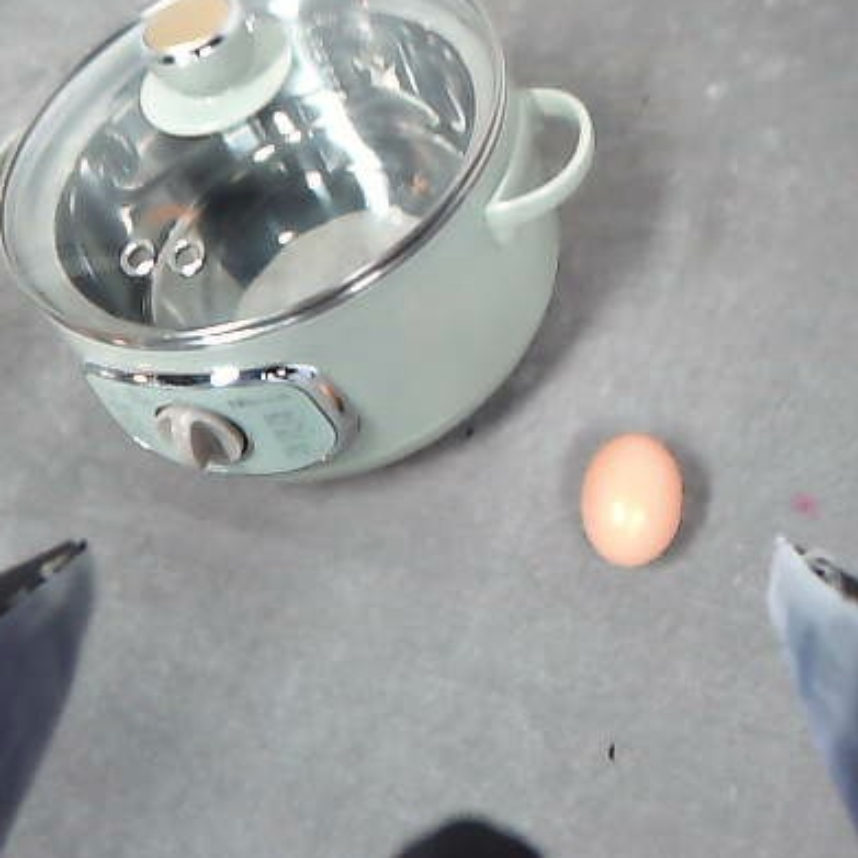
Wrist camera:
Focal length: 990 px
- Along the approach direction, how far is the pot at <396, 358> past the fingertips?
a. 40.1 cm
b. 27.1 cm
- b
- How far left/right must the TCP travel to sit in line with the pot at <396, 358>?
a. right by 2.4 cm
b. left by 2.4 cm
- b
